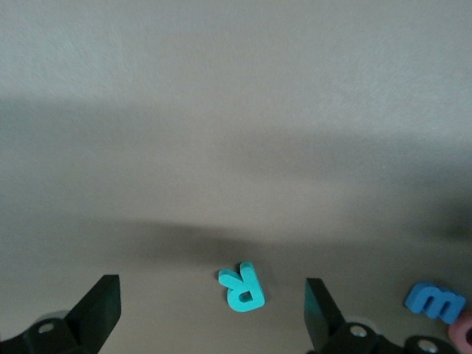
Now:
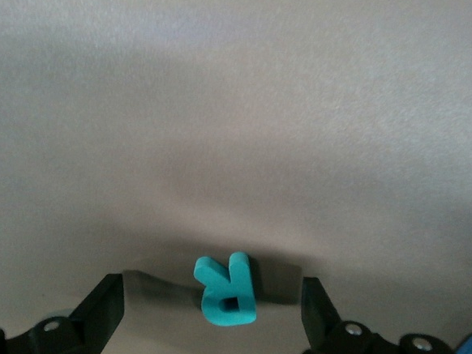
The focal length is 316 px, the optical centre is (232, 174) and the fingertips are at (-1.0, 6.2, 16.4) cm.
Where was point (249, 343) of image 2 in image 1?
[264, 321]
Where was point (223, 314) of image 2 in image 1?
[242, 303]
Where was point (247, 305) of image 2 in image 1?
[258, 295]
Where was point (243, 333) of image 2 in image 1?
[258, 315]
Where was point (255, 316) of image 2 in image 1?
[264, 301]
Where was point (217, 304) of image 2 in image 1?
[237, 298]
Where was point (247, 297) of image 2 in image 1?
[257, 290]
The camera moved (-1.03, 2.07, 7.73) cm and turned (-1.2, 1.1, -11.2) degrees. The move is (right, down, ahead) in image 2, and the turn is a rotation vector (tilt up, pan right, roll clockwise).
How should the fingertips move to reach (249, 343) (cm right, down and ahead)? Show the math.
Same point in image 1: (264, 321)
Lens distortion: small
Without the rotation = (264, 321) rotated by (1.2, -1.1, 11.2) degrees = (229, 316)
Shift in y = 316 - 343 = -27 px
Pixels from centre = 316 - 174 = 142 px
Depth = (focal length * move down - pixels from centre * move ahead) / shift = (316 * 2.07 - 142 * 7.73) / (-27) = (654.12 - 1097.66) / (-27) = -443.54 / (-27) = 16.4 cm
Right of the camera ~ 0.9 cm
Down from the camera ~ 8.9 cm
From the fingertips = (right, down, depth) - fingertips = (0.9, 8.9, 16.4) - (-1.0, 6.2, 16.4) = (1.9, 2.7, 0.0) cm
Between the fingers? no
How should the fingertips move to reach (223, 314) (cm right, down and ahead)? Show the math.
Same point in image 1: (242, 303)
Lens distortion: small
Without the rotation = (242, 303) rotated by (1.2, -1.1, 11.2) degrees = (212, 294)
Shift in y = 294 - 314 = -20 px
Pixels from centre = 294 - 174 = 120 px
Depth = (focal length * move down - pixels from centre * move ahead) / shift = (316 * 2.07 - 120 * 7.73) / (-20) = (654.12 - 927.6) / (-20) = -273.48 / (-20) = 13.7 cm
Right of the camera = (x - centre x) * depth / focal length = (223 - 232) * 13.7 / 316 = -0.4 cm
Down from the camera = (y - centre y) * depth / focal length = (314 - 174) * 13.7 / 316 = 6.1 cm
From the fingertips = (right, down, depth) - fingertips = (-0.4, 6.1, 13.7) - (-1.0, 6.2, 16.4) = (0.6, -0.1, -2.7) cm
Between the fingers? maybe
